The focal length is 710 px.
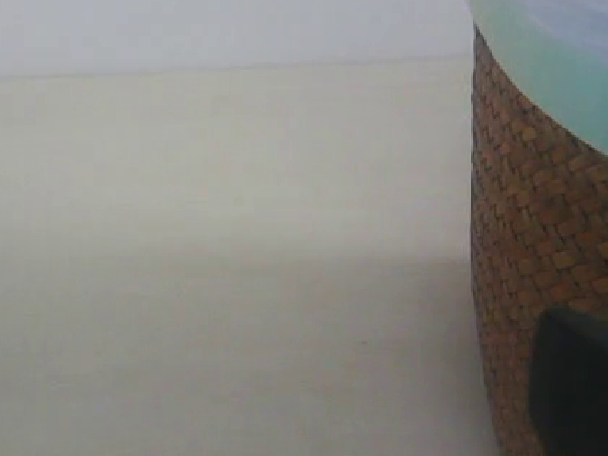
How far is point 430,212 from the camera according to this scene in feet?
1.556

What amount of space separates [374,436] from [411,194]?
0.204 metres

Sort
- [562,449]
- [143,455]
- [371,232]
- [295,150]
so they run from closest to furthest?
[562,449] < [143,455] < [371,232] < [295,150]

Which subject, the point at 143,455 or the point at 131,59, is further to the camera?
the point at 131,59

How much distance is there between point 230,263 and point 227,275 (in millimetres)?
11

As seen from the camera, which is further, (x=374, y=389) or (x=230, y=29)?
(x=230, y=29)

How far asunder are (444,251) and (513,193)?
0.616 feet

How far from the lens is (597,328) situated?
109 mm

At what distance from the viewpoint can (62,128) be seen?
0.587 metres

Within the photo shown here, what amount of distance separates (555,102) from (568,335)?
0.111 m

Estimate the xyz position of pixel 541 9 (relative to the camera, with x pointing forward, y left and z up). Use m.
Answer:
(0.196, -0.064, 0.059)

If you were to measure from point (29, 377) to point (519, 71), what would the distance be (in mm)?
281

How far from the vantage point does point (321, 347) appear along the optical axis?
37.6 centimetres

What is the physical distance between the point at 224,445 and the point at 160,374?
57 mm

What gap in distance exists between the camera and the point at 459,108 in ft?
1.956

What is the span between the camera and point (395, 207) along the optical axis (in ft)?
1.573

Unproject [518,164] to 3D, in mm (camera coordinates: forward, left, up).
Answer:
(246, -72, 22)

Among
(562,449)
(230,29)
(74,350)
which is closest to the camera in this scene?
(562,449)

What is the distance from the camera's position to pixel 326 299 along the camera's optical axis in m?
0.405

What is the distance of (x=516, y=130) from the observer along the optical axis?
24.3cm

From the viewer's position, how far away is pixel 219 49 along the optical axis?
2.188ft

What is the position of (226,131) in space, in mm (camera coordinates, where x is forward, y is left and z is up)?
(573, 63, 79)

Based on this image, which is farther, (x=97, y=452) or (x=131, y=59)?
(x=131, y=59)
